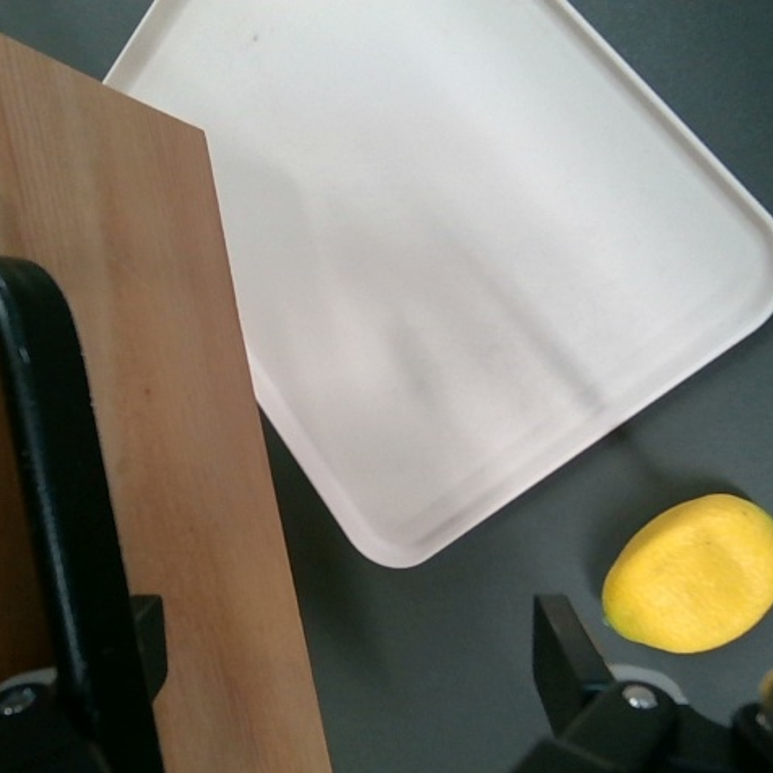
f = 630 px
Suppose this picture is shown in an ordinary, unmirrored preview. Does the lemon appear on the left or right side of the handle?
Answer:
Right
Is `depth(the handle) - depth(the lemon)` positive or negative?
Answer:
Negative
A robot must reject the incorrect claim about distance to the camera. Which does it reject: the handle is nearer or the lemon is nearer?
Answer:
The lemon is nearer
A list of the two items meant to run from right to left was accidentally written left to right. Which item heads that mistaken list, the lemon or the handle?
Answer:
The handle
